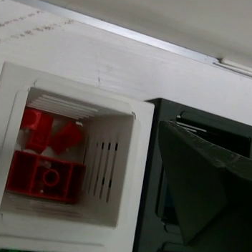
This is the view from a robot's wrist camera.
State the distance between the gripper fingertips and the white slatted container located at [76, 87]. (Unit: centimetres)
That's about 4.0 cm.
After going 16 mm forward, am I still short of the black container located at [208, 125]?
yes
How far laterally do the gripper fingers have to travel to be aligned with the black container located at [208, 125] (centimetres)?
10.2 cm to the right, approximately.
